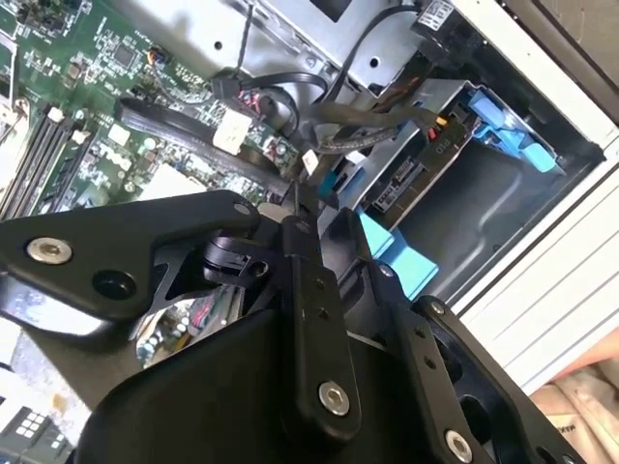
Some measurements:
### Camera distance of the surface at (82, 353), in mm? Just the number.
64

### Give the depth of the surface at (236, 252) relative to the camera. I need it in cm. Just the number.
10.2

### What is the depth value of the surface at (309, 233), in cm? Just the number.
11.9

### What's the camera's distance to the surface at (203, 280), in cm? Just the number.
10.1

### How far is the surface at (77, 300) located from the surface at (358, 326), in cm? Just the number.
7.0

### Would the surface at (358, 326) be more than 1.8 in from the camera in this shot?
Yes

